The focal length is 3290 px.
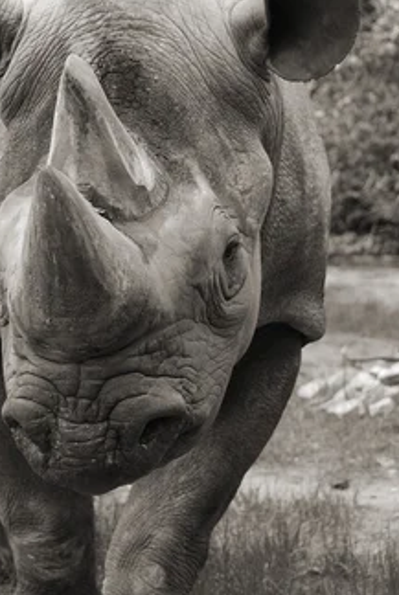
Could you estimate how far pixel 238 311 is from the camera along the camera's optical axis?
21.1 feet

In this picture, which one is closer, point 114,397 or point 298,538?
point 114,397

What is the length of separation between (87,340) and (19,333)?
0.72ft

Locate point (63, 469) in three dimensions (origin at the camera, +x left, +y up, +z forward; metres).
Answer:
(0.25, -0.32, 6.06)

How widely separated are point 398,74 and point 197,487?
2546cm

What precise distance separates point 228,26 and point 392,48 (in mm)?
24947

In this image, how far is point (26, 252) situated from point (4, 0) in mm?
1596

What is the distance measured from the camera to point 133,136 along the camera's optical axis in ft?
20.6

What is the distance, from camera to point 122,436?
5.95 meters

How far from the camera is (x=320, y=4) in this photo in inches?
274

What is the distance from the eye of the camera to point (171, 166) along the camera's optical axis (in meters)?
6.30

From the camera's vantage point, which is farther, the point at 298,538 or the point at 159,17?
the point at 298,538

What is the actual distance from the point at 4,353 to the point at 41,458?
26 centimetres

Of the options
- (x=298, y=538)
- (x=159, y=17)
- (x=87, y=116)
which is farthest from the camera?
(x=298, y=538)

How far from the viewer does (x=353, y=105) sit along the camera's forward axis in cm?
3338

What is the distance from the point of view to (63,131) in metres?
5.81

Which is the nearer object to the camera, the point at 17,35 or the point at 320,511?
the point at 17,35

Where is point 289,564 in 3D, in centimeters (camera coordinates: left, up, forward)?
(-27, -81, 999)

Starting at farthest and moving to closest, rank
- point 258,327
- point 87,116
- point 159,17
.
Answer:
1. point 258,327
2. point 159,17
3. point 87,116

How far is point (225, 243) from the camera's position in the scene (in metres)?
6.28

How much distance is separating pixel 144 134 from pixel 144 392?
0.65 m

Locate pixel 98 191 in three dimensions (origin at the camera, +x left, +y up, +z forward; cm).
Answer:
(18, 18, 576)

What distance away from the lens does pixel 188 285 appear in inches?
237
